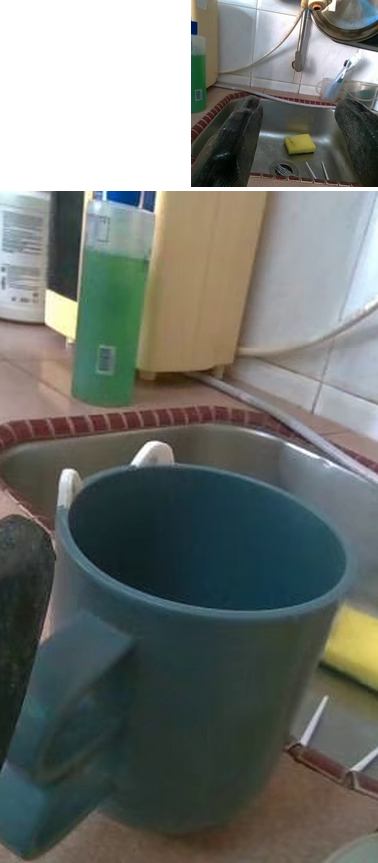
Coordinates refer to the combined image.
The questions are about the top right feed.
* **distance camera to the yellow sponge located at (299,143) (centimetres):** 53.1
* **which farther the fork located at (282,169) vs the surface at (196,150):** fork located at (282,169)
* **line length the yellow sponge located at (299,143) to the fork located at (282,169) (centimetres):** 10.7
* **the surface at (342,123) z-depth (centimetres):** 9.4
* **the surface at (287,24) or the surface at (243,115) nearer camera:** surface at (243,115)
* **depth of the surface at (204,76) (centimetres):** 36.9
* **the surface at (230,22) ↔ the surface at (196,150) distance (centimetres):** 43.4
